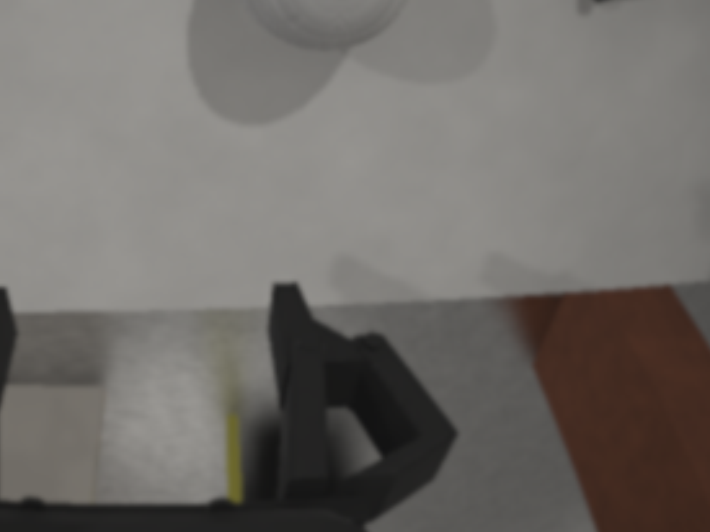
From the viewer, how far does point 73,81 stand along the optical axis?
0.703ft

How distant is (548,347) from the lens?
1.782 metres

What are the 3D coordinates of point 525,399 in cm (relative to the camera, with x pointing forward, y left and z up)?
(200.1, -55.5, -41.6)

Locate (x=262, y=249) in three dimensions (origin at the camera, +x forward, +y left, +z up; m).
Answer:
(0.285, 0.041, 0.007)

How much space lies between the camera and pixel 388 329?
165.1 cm

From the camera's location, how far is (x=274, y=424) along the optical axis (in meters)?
1.845

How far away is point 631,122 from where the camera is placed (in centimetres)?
27.9

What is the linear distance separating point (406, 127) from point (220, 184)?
0.080 meters

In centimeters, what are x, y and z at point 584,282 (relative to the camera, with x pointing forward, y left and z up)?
(34.4, -12.8, -1.0)

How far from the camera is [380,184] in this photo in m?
0.274

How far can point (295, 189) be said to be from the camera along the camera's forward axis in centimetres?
26.7

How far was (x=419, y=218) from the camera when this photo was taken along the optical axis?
291 millimetres

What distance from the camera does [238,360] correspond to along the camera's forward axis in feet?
5.342
